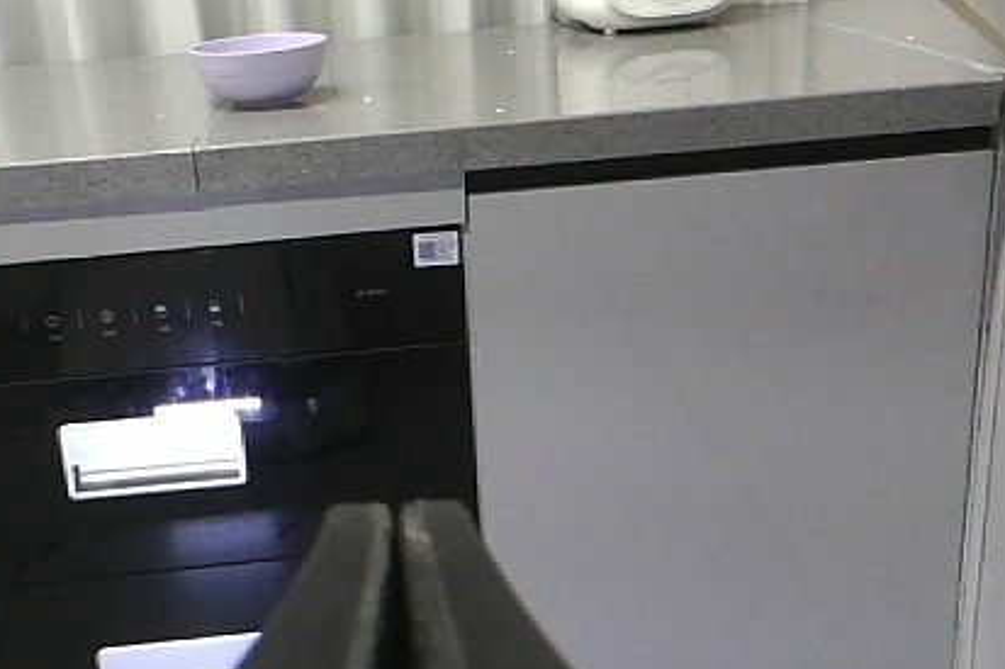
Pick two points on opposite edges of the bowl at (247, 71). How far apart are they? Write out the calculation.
Actual span: about 11.6 cm
Edge pixels: (203, 77), (324, 62)
Span in pixels = sqrt((324 - 203)^2 + (77 - 62)^2) = 122 px
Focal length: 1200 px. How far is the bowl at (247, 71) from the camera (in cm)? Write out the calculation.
Depth = focal length * actual span / span in pixels = 1200 * 11.6 / 122 = 114.1 cm
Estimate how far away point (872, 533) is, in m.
1.185
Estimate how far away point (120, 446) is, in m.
1.118
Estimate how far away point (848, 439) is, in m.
1.148
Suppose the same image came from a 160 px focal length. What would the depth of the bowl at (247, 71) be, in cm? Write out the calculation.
Depth = focal length * actual span / span in pixels = 160 * 11.6 / 122 = 15.2 cm
